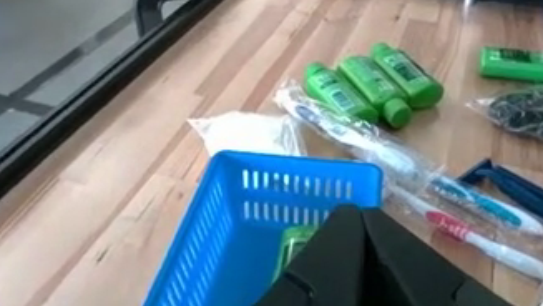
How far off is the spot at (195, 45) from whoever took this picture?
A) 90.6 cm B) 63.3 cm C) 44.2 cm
B

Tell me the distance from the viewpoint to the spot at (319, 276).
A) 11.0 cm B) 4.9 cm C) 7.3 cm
C

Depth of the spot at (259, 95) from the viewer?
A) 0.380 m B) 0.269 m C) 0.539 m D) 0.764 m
C

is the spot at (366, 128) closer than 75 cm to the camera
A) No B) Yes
B

